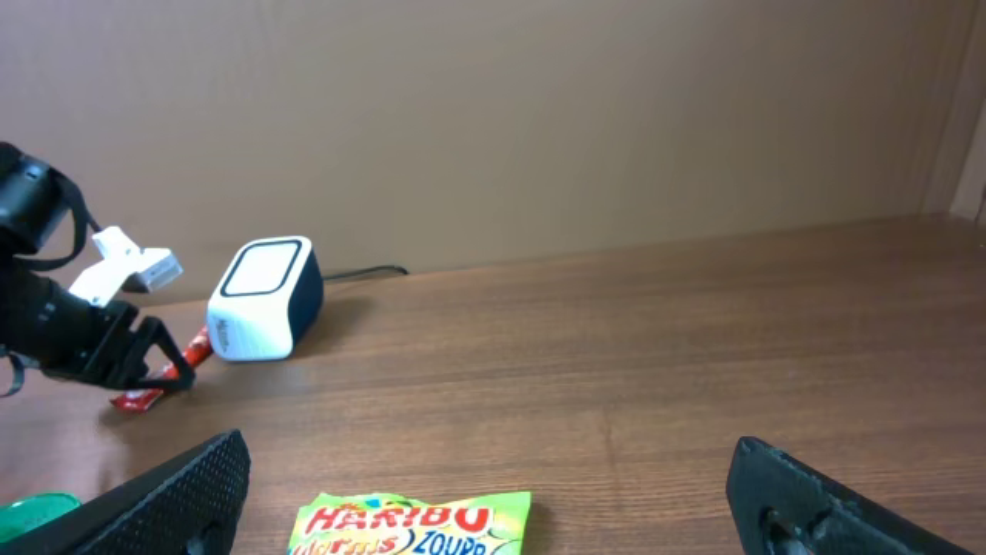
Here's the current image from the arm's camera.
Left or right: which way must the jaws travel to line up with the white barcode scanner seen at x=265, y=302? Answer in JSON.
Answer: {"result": "left"}
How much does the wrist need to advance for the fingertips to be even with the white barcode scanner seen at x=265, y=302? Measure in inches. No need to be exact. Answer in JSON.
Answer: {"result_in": 14}
